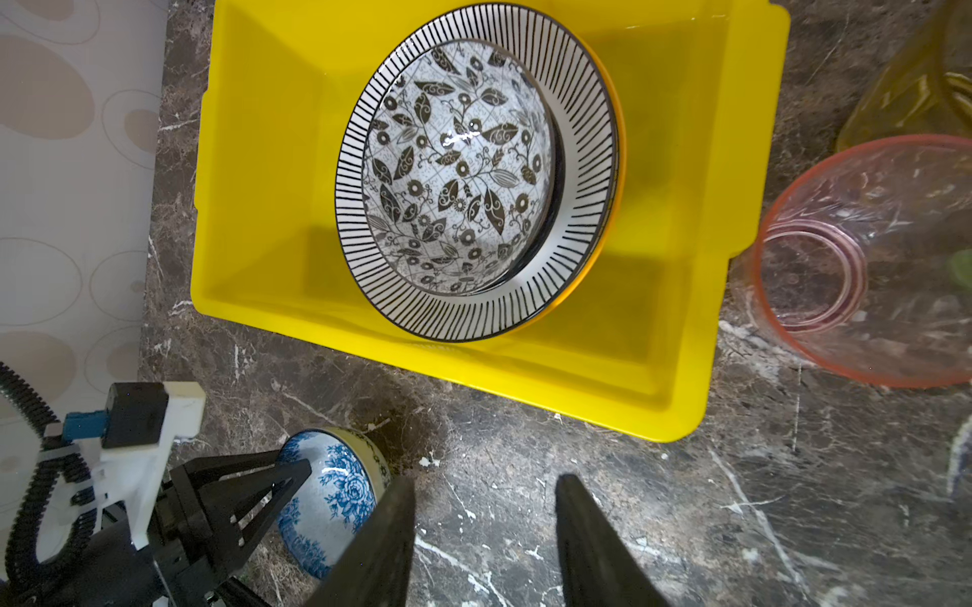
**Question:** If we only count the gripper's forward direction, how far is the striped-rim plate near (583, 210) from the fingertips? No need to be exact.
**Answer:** Something like 138mm.

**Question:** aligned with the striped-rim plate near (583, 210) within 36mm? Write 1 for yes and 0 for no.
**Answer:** 0

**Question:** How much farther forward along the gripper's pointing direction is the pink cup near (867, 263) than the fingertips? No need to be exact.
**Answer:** About 115mm.

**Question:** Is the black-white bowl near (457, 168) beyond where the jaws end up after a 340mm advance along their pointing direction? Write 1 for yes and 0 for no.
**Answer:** 0

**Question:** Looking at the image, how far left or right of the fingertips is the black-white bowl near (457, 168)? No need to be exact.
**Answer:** Around 15mm to the left.

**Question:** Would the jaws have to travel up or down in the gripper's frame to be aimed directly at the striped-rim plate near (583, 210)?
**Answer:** In the gripper frame, the vertical direction toward the striped-rim plate near (583, 210) is up.

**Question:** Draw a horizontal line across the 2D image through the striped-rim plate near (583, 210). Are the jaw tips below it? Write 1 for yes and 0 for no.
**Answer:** 1.

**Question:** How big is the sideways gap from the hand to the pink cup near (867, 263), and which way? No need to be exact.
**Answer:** Roughly 216mm to the right for the pink cup near (867, 263).

